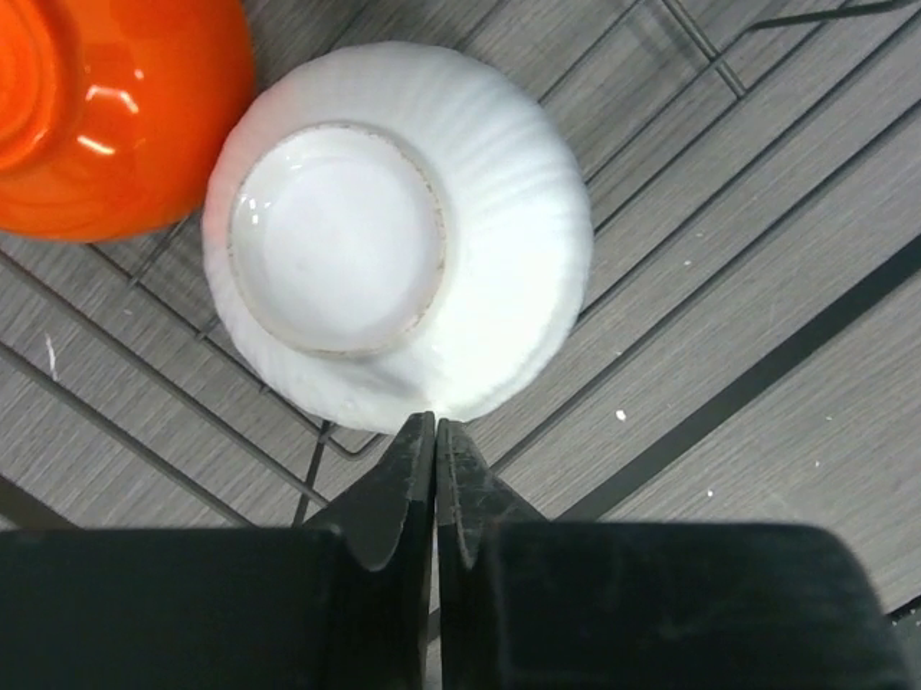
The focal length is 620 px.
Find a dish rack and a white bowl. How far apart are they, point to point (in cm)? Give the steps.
Dish rack: at (127, 259), depth ~ 24.0 cm
White bowl: at (399, 216), depth ~ 14.0 cm
Offset in the image plane ~ 11.3 cm
Depth offset = 24.0 - 14.0 = 10.0 cm
Straight-line distance = sqrt(offset in the image plane**2 + depth offset**2) = sqrt(11.3**2 + 10.0**2) = 15.1 cm
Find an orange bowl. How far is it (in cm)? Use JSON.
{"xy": [51, 108], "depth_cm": 14.7}
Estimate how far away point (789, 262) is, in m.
0.245
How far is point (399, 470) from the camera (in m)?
0.101
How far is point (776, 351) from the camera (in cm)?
26.0
